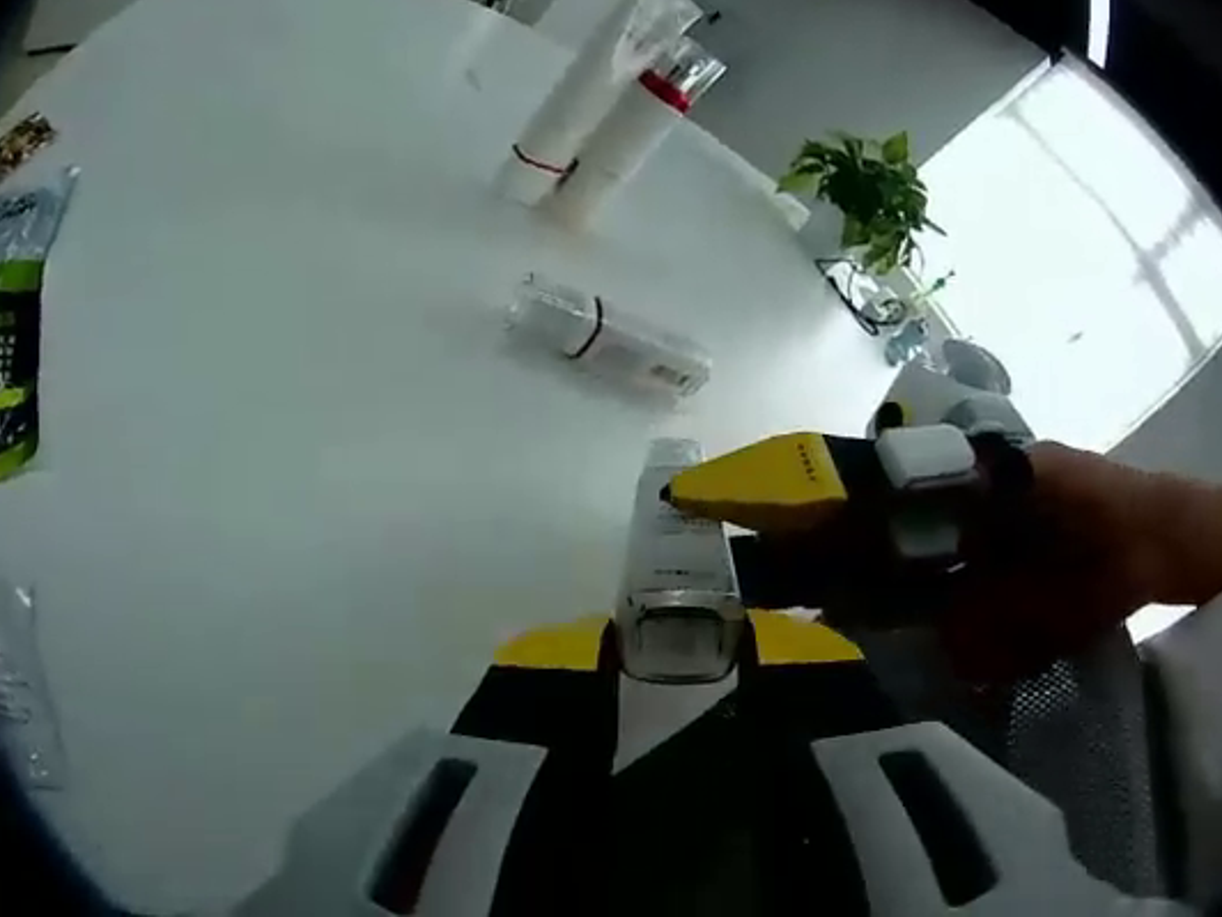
[request] Tell me the distance from the viewpoint to the small bottle near (566, 320).
[1] 0.144 m
[2] 0.237 m
[3] 0.053 m
[4] 0.087 m
[reply] [2]
[request] Measure the width of the small bottle near (566, 320) from the image.
[1] 0.036 m
[2] 0.024 m
[reply] [1]
[request] Please give distance of the potted plant near (867, 180) from the small bottle near (566, 320).
[1] 0.493 m
[2] 0.975 m
[reply] [2]
[request] What's the range from the camera to the potted plant near (867, 180)?
[1] 0.454 m
[2] 0.951 m
[3] 1.991 m
[reply] [2]
